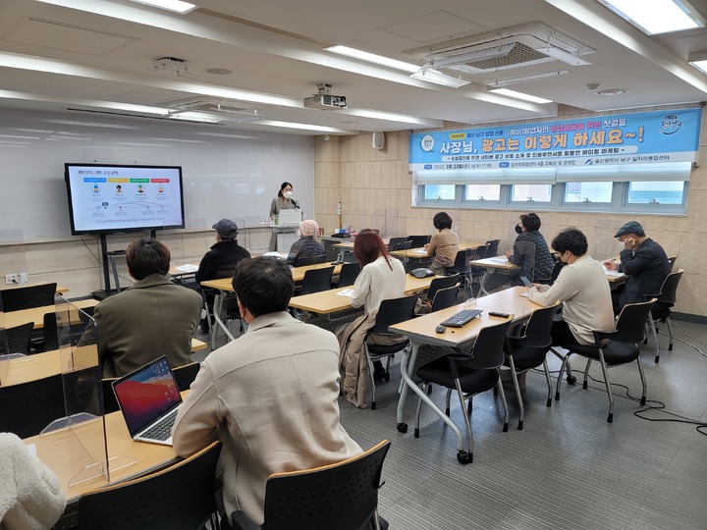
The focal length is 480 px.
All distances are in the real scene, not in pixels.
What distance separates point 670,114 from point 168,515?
7.02 meters

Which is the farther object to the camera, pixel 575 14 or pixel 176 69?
pixel 176 69

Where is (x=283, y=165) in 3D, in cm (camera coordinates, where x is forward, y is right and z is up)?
(977, -143, 203)

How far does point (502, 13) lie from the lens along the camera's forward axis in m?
3.02

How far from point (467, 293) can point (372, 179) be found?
379 centimetres

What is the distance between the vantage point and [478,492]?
2658 millimetres

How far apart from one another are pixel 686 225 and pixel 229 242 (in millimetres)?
5631

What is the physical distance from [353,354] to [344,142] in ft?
23.7

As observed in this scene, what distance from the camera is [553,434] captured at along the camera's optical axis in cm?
329

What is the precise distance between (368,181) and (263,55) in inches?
232

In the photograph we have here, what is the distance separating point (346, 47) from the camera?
13.5 feet

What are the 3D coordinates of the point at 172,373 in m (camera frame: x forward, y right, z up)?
(1.98, -0.74, -0.45)

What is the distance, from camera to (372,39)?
11.8ft

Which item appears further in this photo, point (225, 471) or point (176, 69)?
point (176, 69)

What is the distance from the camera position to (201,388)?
55.4 inches

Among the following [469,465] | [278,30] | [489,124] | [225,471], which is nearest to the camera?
[225,471]

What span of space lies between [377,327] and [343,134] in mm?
7049

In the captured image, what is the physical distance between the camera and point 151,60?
411 centimetres

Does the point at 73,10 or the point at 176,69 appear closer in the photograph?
the point at 73,10

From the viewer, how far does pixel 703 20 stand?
345 centimetres

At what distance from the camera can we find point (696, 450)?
3100 mm

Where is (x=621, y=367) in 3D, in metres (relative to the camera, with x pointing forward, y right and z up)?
(4.56, 2.54, -0.97)

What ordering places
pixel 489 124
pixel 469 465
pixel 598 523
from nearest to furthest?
pixel 598 523
pixel 469 465
pixel 489 124
